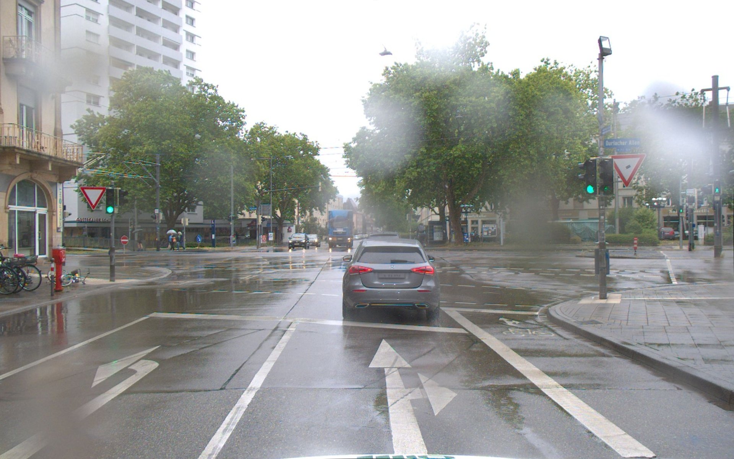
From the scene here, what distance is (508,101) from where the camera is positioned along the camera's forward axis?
5605 centimetres

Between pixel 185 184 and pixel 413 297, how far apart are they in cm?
6917

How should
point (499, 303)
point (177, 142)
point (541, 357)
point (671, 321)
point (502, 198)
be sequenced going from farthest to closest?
point (177, 142) → point (502, 198) → point (499, 303) → point (671, 321) → point (541, 357)

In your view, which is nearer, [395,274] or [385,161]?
[395,274]

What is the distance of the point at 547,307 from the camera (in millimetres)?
13332

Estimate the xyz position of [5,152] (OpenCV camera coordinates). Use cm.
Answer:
(-1422, -272, 2384)

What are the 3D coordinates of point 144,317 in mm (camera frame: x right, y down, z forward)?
(-4440, 1698, 11983)

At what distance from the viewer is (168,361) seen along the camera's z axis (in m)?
7.57

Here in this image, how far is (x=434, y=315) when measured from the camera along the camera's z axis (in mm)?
10446

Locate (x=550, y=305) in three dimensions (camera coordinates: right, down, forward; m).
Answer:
(4.06, 1.73, 14.14)

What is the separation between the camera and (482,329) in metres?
10.2

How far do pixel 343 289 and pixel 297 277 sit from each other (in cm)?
81

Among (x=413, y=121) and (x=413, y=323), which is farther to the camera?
(x=413, y=121)

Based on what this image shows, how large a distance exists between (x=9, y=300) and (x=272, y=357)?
10.6m

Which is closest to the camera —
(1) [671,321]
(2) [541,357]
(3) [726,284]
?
(2) [541,357]

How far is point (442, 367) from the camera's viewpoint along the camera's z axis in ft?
33.4

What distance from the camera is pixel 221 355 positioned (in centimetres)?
789

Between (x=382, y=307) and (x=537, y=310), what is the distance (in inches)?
154

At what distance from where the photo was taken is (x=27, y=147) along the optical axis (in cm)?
2714

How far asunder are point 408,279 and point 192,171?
6806cm

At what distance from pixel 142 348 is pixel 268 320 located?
9.56ft

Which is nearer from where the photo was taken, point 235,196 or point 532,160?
point 532,160

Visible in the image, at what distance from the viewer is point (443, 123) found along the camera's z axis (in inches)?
2543
